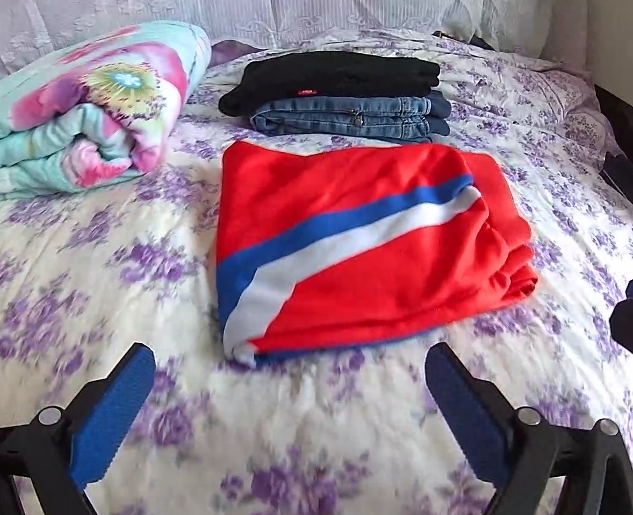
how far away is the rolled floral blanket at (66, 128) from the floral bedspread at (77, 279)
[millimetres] 158 mm.
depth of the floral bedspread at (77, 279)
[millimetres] 177 mm.
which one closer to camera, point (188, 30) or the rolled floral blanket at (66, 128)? The rolled floral blanket at (66, 128).
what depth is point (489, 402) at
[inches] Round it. 3 in.
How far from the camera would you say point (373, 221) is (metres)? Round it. 0.21 m.
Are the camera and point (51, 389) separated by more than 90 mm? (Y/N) Y.
